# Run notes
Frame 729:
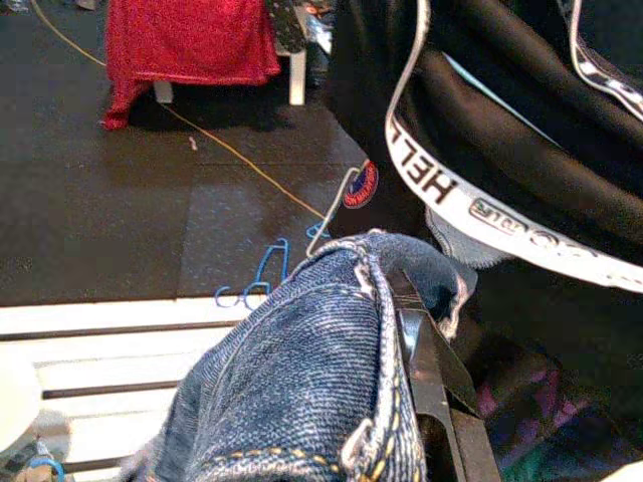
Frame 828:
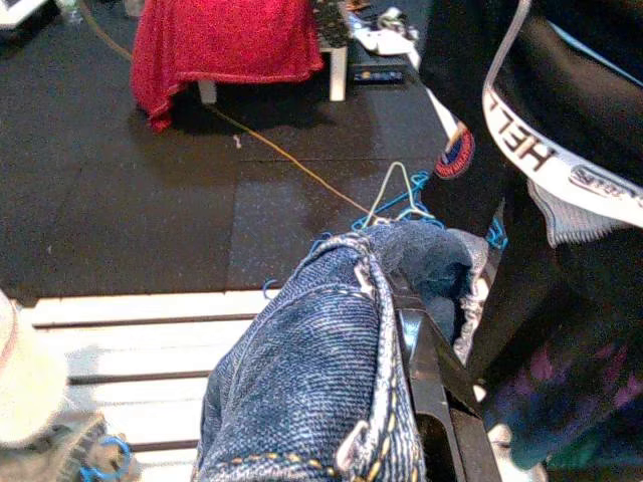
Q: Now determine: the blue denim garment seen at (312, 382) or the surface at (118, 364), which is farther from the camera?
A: The surface at (118, 364), it's more distant.
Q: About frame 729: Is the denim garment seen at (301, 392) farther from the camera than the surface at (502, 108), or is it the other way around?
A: It would be the surface at (502, 108).
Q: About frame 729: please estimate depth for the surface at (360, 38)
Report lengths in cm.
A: The surface at (360, 38) sits about 25.3 centimeters away.
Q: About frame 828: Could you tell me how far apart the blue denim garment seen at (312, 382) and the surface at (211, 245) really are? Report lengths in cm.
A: Estimated: 95.4 centimeters.
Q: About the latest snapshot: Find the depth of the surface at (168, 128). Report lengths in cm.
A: About 126.9 centimeters from the camera.
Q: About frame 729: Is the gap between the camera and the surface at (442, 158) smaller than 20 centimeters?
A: no
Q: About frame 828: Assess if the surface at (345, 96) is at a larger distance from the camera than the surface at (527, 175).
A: yes
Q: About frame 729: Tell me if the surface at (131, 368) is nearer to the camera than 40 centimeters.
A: no
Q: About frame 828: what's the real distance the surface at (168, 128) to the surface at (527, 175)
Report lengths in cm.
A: Somewhere around 120.7 centimeters.
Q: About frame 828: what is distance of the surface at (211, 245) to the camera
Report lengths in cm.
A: It's about 97.6 centimeters away.
